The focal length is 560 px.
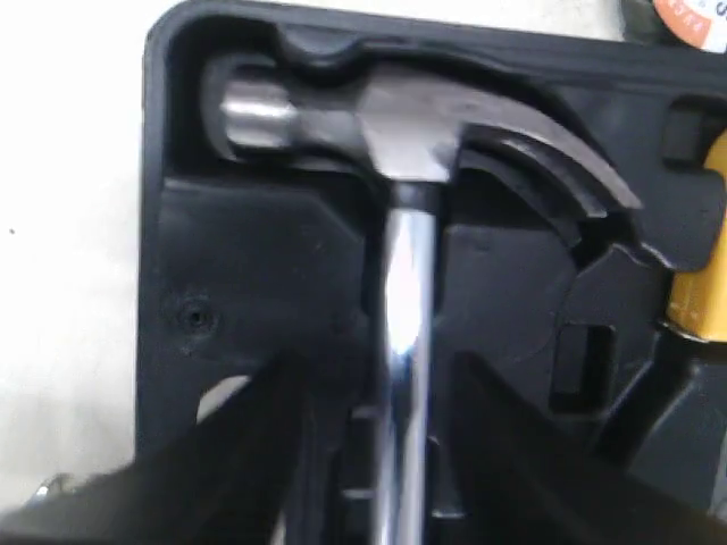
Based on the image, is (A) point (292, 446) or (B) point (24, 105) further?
(B) point (24, 105)

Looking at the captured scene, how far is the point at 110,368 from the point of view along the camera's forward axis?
0.518 ft

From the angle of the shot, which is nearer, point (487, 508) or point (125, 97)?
point (487, 508)

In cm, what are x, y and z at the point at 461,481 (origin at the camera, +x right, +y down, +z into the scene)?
(1.9, 4.4, 10.7)

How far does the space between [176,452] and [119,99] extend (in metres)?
0.106

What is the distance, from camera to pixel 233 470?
0.070 m

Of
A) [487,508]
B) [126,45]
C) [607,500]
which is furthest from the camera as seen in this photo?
[126,45]

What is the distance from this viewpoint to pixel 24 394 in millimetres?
158

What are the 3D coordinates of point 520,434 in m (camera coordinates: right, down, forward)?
(0.023, 0.027, 0.083)

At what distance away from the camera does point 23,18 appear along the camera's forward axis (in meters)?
0.143

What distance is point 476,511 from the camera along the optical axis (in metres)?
0.096

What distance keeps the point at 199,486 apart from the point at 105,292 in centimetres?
10.5

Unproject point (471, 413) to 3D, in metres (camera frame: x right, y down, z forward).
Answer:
(0.020, 0.029, 0.100)

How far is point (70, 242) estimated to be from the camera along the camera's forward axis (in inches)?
6.07

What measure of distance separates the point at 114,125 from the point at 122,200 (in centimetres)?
2.0

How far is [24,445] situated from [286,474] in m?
0.103

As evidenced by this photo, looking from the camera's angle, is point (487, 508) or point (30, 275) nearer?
point (487, 508)

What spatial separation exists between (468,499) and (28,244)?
130 millimetres

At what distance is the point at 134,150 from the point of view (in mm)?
149

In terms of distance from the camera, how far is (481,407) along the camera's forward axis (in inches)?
3.73

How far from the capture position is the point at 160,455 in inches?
2.89

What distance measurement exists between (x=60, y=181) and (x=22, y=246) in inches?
0.84

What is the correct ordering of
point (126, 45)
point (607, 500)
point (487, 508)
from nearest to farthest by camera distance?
1. point (607, 500)
2. point (487, 508)
3. point (126, 45)
